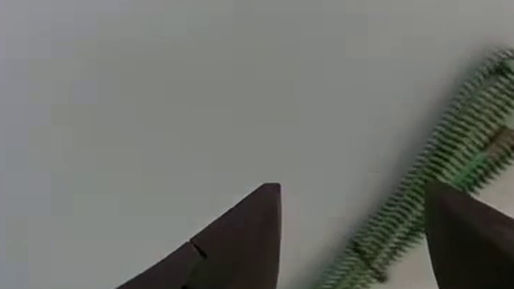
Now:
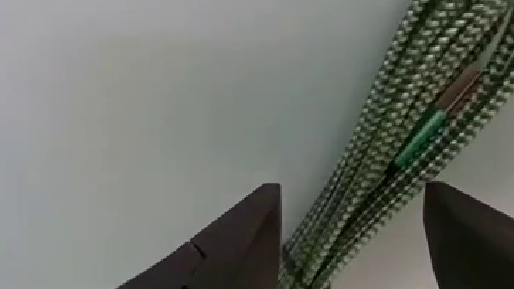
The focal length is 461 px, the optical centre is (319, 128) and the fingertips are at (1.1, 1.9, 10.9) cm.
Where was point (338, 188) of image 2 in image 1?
[406, 197]
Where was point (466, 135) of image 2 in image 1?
[499, 169]
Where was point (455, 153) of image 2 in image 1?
[492, 180]
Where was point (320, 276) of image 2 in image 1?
[385, 262]
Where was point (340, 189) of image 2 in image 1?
[407, 198]
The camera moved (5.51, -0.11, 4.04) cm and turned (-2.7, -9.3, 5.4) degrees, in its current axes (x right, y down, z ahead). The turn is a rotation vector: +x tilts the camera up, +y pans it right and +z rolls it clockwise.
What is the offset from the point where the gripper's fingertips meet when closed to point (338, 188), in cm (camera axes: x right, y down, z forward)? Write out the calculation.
In image 1: (406, 197)
Lens distortion: small
Without the rotation = (406, 197) rotated by (2.7, 9.3, -5.4) degrees = (491, 165)
Disparity in x = 491 - 338 = 153 px
Pixels from centre = 491 - 319 = 172 px
Depth = (focal length × move right - pixels from centre × move ahead) / disparity = (461 × 5.51 - 172 × 4.04) / 153 = (2540.11 - 694.88) / 153 = 1845.23 / 153 = 12.1 cm
Right of the camera = (x - centre x) × depth / focal length = (338 - 319) × 12.1 / 461 = 0.5 cm
Down from the camera = (y - centre y) × depth / focal length = (188 - 128) × 12.1 / 461 = 1.6 cm
Offset = (right, down, depth) - fingertips = (0.5, 1.6, 12.1) - (1.1, 1.9, 10.9) = (-0.6, -0.3, 1.2) cm
Between the fingers? maybe
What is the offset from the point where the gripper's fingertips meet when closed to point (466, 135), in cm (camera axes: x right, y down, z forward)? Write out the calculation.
In image 1: (499, 169)
Lens distortion: small
Without the rotation = (499, 169) rotated by (2.7, 9.3, -5.4) degrees = (594, 127)
Disparity in x = 594 - 466 = 128 px
Pixels from centre = 594 - 319 = 275 px
Depth = (focal length × move right - pixels from centre × move ahead) / disparity = (461 × 5.51 - 275 × 4.04) / 128 = (2540.11 - 1111) / 128 = 1429.11 / 128 = 11.2 cm
Right of the camera = (x - centre x) × depth / focal length = (466 - 319) × 11.2 / 461 = 3.6 cm
Down from the camera = (y - centre y) × depth / focal length = (135 - 128) × 11.2 / 461 = 0.2 cm
Offset = (right, down, depth) - fingertips = (3.6, 0.2, 11.2) - (1.1, 1.9, 10.9) = (2.5, -1.7, 0.3) cm
Between the fingers? maybe
